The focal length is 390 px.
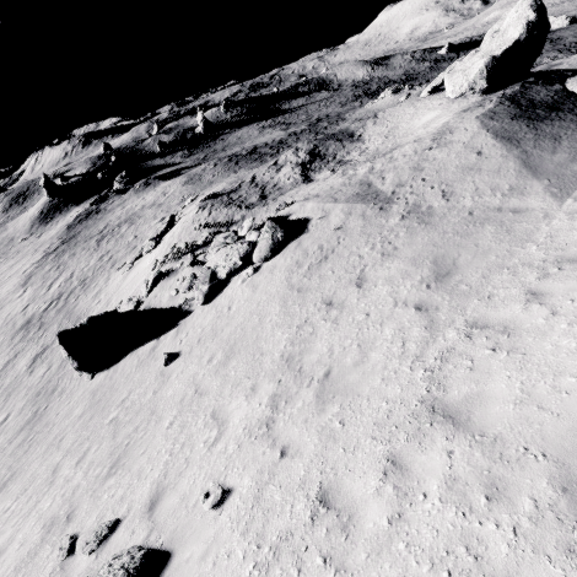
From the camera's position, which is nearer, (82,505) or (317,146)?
(82,505)

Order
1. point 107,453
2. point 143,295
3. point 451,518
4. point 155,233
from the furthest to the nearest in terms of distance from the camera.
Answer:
point 155,233, point 143,295, point 107,453, point 451,518

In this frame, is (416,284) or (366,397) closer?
(366,397)

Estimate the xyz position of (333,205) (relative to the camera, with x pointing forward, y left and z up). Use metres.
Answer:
(15.35, -1.65, 3.15)

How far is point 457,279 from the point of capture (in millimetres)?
9021

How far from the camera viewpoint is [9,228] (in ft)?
213

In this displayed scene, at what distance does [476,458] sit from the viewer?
510 centimetres

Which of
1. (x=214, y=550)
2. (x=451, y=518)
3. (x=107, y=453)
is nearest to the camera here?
(x=451, y=518)

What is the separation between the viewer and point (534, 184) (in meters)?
10.8

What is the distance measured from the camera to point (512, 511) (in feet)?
14.3

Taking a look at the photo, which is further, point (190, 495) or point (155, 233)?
point (155, 233)

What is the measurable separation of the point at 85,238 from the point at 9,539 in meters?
39.8

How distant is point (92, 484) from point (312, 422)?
634 cm

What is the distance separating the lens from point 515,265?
864cm

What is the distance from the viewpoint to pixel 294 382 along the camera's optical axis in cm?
859

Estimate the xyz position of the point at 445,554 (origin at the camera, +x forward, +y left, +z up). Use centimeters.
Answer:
(429, -167, -287)

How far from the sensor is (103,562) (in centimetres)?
666

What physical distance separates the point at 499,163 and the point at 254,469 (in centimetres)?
1091

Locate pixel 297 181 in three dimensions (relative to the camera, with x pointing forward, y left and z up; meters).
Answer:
(23.84, -0.45, 6.39)

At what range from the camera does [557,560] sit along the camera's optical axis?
3.78 metres

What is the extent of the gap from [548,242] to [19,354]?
28.2 metres

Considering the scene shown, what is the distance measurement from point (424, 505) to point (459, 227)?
7.75 metres

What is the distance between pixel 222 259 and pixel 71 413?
27.2 ft
